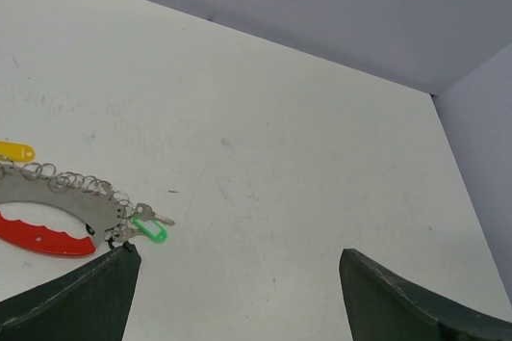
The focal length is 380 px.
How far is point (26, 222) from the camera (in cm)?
40.9
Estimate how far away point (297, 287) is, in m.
0.55
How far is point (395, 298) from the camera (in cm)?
9.3
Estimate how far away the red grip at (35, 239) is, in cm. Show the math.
Real size ≈ 2.8 cm
Edges: (32, 250), (39, 225)
Size in the image = √((39 − 32)² + (250 − 225)²) = 26 px
Distance = focal length × real size / size in the image = 380 × 2.8 / 26 = 40.9 cm
